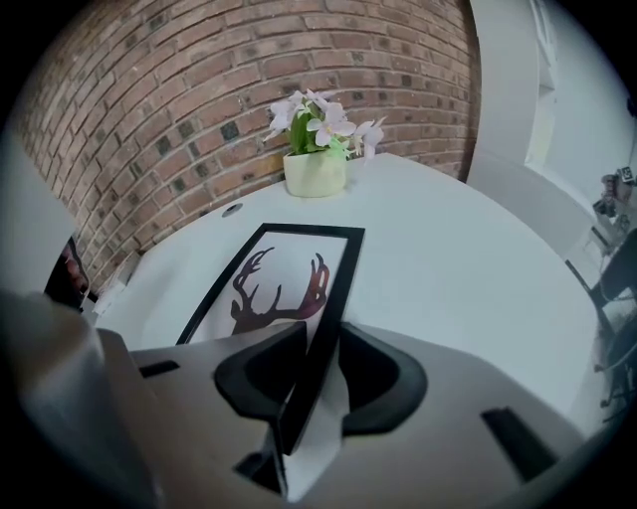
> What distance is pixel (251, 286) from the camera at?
160mm
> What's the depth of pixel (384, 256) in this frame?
156mm
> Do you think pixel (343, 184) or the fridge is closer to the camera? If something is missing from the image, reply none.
none
